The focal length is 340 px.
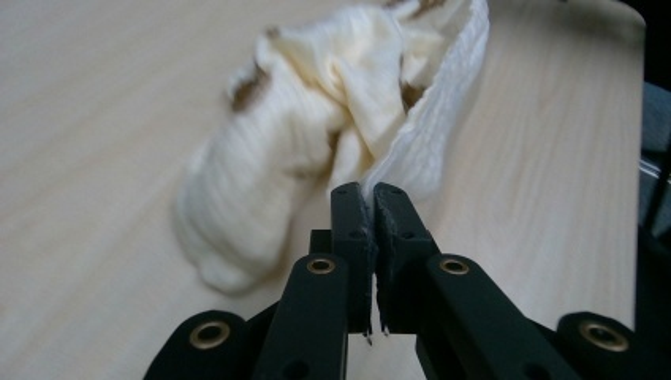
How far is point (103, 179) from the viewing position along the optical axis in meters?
0.165

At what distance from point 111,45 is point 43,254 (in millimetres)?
137

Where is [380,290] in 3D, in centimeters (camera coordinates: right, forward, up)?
(1.1, 8.3, -2.4)

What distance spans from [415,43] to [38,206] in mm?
200

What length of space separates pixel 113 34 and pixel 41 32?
40 mm

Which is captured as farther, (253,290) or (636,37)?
(636,37)

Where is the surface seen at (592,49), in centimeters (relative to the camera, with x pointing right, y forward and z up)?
(21.0, 27.8, 11.5)

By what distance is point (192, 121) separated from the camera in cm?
19.0

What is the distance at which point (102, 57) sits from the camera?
207 mm

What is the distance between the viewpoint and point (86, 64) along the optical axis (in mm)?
202

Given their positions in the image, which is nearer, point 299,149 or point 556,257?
point 299,149

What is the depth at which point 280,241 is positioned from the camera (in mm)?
136

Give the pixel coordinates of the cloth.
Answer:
[428,119]

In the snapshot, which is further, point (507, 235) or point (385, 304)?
point (507, 235)

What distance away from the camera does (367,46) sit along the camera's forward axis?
16.7 cm

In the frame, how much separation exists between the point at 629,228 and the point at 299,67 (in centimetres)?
19.8

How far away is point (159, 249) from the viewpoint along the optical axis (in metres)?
0.151

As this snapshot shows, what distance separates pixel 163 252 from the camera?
0.494 ft
